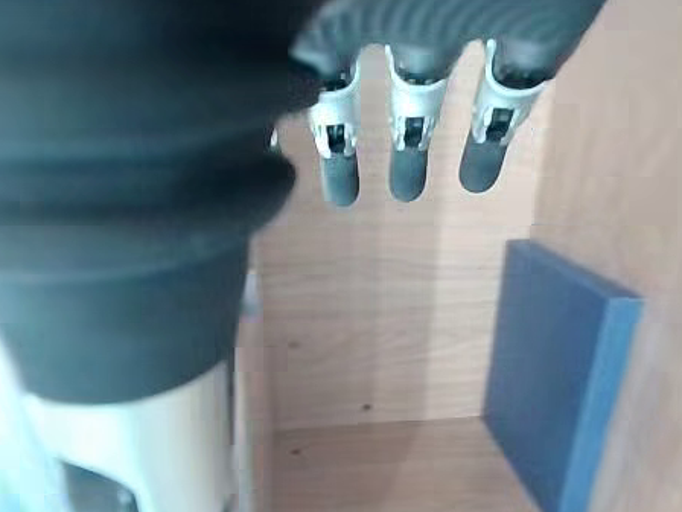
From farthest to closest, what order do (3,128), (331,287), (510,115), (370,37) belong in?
1. (331,287)
2. (510,115)
3. (370,37)
4. (3,128)

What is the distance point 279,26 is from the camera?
0.06 metres

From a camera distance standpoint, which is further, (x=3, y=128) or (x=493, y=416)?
(x=493, y=416)

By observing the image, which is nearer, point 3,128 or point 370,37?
point 3,128

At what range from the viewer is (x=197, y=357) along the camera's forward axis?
0.06 m

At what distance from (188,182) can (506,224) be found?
0.45 metres

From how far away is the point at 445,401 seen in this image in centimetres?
53.0

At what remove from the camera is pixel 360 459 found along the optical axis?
1.561 feet

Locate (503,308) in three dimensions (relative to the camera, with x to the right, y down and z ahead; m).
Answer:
(0.161, 0.054, 0.487)

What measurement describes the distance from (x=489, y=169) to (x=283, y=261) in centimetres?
29.7

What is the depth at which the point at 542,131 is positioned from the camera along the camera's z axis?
43.5 cm

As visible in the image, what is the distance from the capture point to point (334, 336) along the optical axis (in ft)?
1.59

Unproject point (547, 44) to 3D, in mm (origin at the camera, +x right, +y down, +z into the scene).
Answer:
(36, -36, 92)

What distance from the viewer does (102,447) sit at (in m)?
0.06

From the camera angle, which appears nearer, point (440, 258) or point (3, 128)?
point (3, 128)

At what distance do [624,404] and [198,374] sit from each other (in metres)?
0.36

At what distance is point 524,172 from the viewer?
0.45m

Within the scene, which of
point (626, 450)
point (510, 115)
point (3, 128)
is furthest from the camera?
point (626, 450)

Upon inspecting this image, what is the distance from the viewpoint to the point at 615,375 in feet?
1.12

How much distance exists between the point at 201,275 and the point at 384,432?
19.73 inches

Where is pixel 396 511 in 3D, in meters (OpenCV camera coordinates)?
(0.051, 0.232, 0.415)

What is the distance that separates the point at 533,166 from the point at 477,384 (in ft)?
0.77
